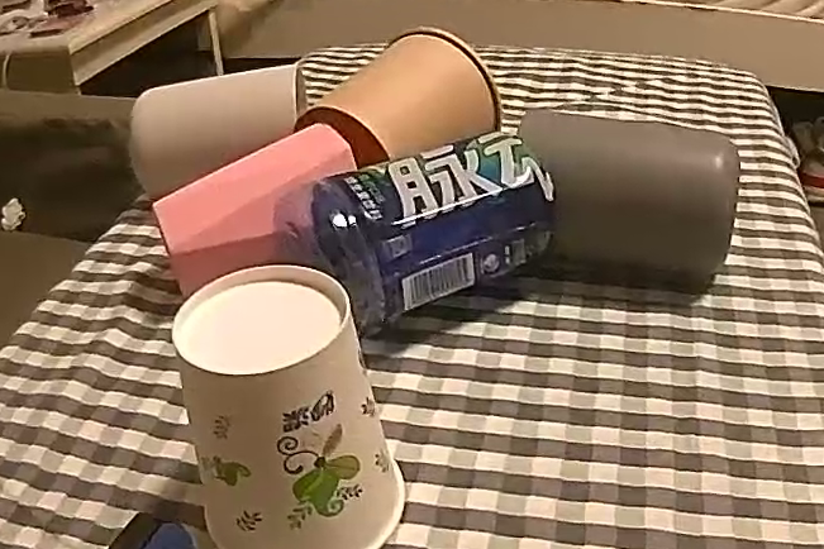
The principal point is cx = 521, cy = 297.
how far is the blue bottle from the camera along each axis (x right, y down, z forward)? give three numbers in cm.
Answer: (-4.5, -2.6, 30.3)
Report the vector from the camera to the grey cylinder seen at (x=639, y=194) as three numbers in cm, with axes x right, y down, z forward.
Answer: (5.1, -4.6, 34.1)
